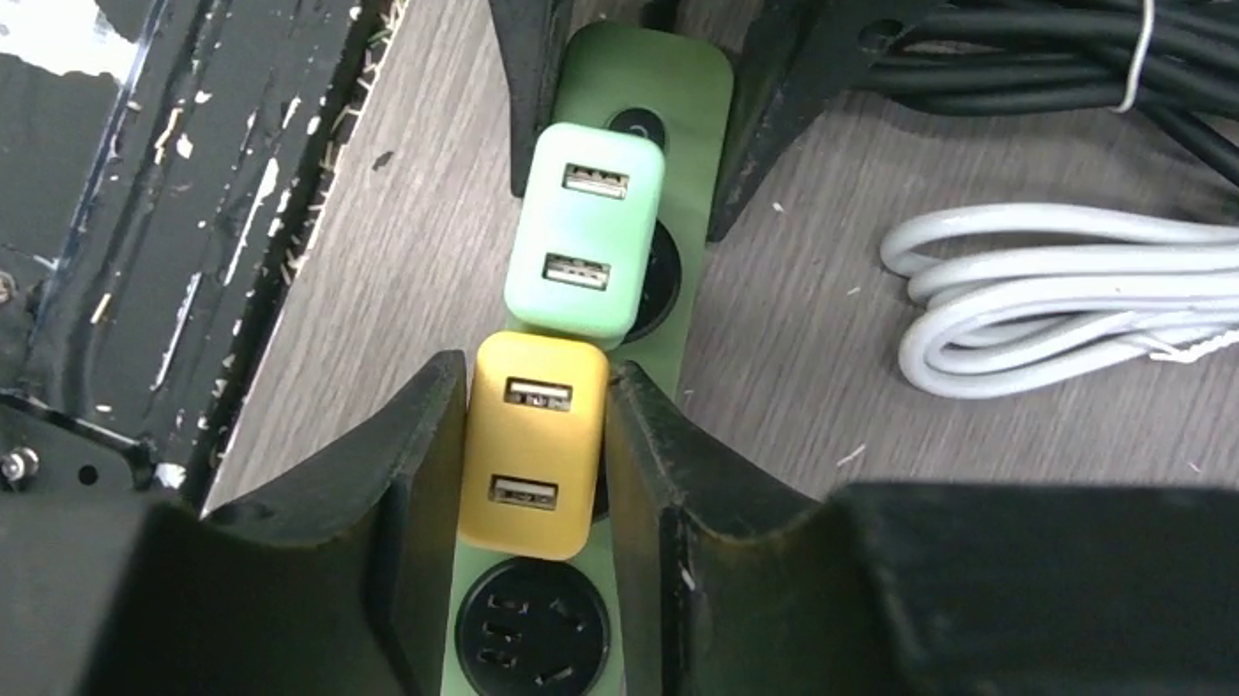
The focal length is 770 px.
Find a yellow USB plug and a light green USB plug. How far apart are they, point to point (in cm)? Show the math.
Yellow USB plug: at (532, 430), depth ≈ 14.2 cm
Light green USB plug: at (585, 228), depth ≈ 14.7 cm
Gap across the image ≈ 3.9 cm
Depth gap = 14.7 − 14.2 = 0.5 cm
Distance = √(gap across the image² + depth gap²) = √(3.9² + 0.5²) = 3.9 cm
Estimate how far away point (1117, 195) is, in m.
0.222
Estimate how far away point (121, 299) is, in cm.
23.7
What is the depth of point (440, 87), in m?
0.232
